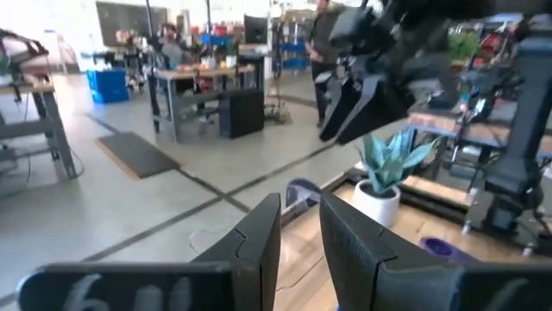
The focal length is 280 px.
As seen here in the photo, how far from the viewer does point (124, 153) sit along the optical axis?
3.191m

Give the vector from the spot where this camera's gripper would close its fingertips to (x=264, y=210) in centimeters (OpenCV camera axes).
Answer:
(-1.4, -0.3, -2.3)

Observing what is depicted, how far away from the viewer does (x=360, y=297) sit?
0.224 feet

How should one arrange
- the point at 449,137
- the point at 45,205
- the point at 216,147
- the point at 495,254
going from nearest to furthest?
1. the point at 495,254
2. the point at 449,137
3. the point at 45,205
4. the point at 216,147

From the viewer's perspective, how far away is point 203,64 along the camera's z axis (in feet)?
11.248

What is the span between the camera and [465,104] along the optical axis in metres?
1.606

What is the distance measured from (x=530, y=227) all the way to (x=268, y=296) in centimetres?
76.7

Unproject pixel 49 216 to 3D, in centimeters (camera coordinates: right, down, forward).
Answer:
(-171.6, 43.9, 207.3)

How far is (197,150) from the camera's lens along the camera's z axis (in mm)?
3365

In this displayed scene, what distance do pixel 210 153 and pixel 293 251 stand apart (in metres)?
2.878

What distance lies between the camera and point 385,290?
56 mm

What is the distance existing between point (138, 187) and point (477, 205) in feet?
8.330

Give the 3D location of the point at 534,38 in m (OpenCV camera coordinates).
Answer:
(0.429, -0.200, 0.463)

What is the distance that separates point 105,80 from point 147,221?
12.251 feet

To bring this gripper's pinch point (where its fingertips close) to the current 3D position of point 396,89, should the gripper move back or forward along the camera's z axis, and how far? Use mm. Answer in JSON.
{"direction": "forward", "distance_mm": 171}

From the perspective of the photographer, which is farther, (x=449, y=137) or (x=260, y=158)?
(x=260, y=158)

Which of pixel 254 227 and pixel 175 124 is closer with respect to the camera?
pixel 254 227

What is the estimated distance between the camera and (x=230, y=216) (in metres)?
2.173

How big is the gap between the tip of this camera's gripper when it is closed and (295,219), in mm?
558

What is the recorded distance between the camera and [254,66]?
4013mm

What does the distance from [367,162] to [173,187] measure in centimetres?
226.8

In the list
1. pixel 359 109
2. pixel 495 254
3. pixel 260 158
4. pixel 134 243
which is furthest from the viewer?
pixel 260 158

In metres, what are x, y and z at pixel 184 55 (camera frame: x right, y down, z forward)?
(-1.122, -1.220, 3.322)

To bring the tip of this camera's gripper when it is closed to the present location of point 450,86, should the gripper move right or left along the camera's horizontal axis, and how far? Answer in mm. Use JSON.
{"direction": "right", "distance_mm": 145}

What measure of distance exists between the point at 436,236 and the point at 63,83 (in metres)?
6.059

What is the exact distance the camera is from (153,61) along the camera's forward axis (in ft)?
11.004

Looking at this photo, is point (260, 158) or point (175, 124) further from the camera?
point (175, 124)
